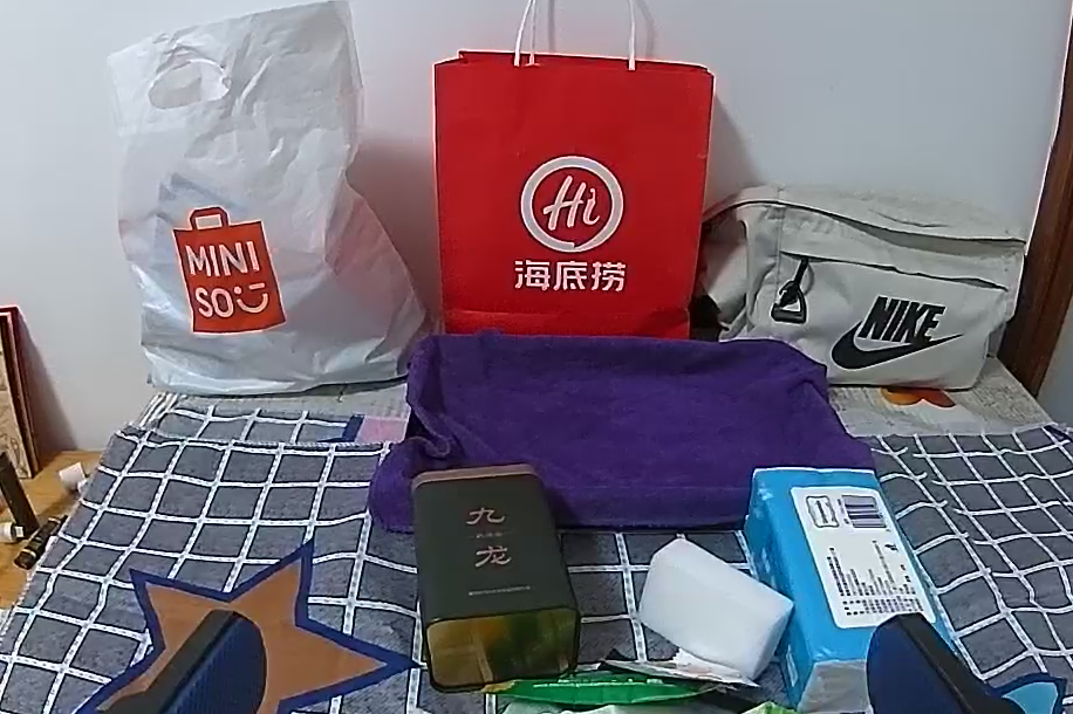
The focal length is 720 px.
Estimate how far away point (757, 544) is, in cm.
44.9
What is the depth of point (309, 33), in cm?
43.2
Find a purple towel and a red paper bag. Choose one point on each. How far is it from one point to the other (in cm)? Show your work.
Purple towel: at (635, 431), depth ~ 58.4 cm
Red paper bag: at (569, 167), depth ~ 57.0 cm
Offset across the image ~ 22.3 cm
Depth offset = 58.4 - 57.0 = 1.4 cm
Straight-line distance = sqrt(offset across the image**2 + depth offset**2) = sqrt(22.3**2 + 1.4**2) = 22.3 cm
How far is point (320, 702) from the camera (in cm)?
35.5
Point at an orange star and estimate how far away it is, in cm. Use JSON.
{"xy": [316, 664], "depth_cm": 37.3}
